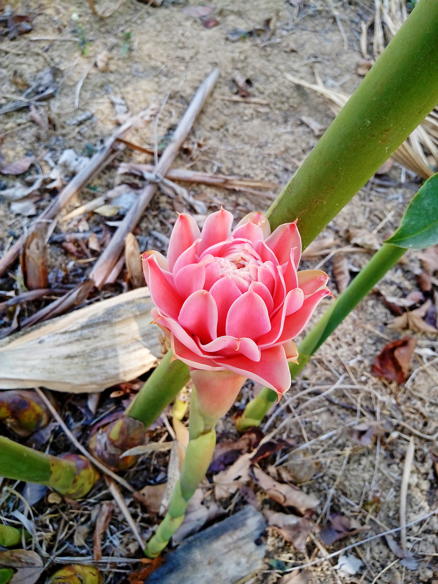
* **the pink torch ginger flower-the dried leaf at pixel (285, 492) closer to camera:** pink torch ginger flower
* **point-to-point distance the pink petal at pixel (263, 368)–the spot at (2, 101) (centimetres):** 63.6
* **farther one between the thick green stalk at pixel (326, 327) and the pink petal at pixel (263, 368):** thick green stalk
